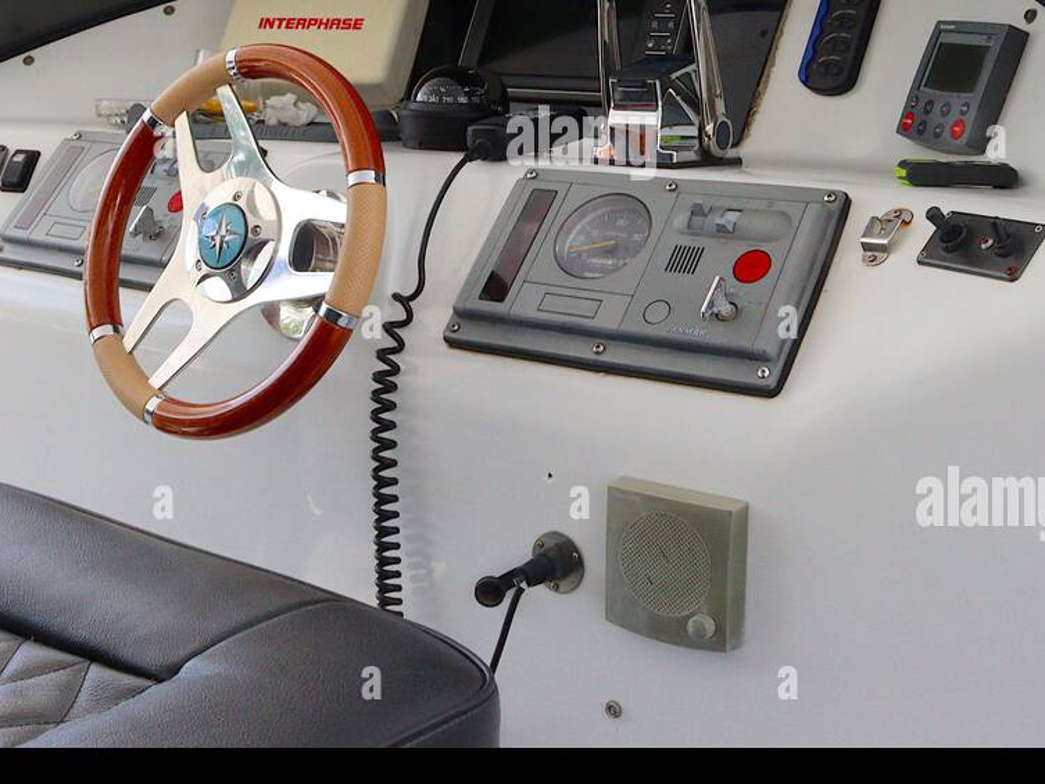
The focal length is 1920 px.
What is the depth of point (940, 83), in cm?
190.3
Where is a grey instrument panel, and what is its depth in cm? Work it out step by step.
Position in the image: (651, 276)
Endpoints: (462, 283), (823, 272)
Size in the image = √((823 - 462)² + (283 - 272)²) = 361 px
Real size ≈ 34.8 cm
Distance from the camera = focal length × real size / size in the image = 1920 × 34.8 / 361 = 185.1 cm
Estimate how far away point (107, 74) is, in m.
2.612
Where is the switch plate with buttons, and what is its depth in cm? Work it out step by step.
Position in the image: (980, 244)
Endpoints: (926, 242), (1042, 244)
Size in the image = √((1042 - 926)² + (244 - 242)²) = 116 px
Real size ≈ 10.1 cm
Distance from the camera = focal length × real size / size in the image = 1920 × 10.1 / 116 = 167.2 cm
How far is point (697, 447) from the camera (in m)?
1.724
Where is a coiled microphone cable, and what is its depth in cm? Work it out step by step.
Position in the image: (387, 421)
Endpoints: (376, 605), (460, 157)
Size in the image = √((460 - 376)² + (605 - 157)²) = 456 px
Real size ≈ 45.5 cm
Distance from the camera = focal length × real size / size in the image = 1920 × 45.5 / 456 = 191.6 cm
